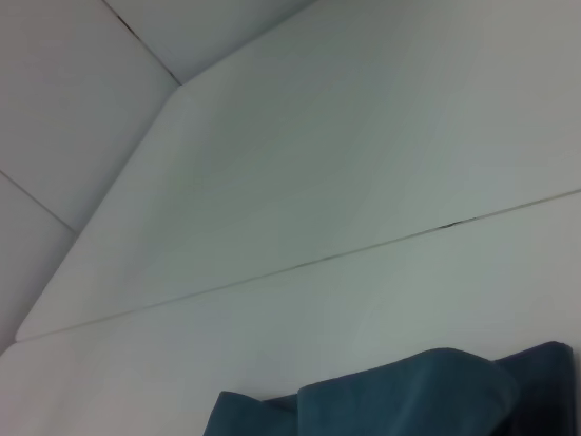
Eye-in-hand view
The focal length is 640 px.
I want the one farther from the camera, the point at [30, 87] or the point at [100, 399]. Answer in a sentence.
The point at [30, 87] lies farther out.

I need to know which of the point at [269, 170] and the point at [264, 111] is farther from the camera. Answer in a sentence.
My answer is the point at [264, 111].

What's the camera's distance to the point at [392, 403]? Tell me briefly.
Estimated at 36 cm.

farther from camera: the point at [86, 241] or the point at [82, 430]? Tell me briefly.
Looks like the point at [86, 241].

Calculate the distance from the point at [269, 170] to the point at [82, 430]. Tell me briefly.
About 33 cm apart.

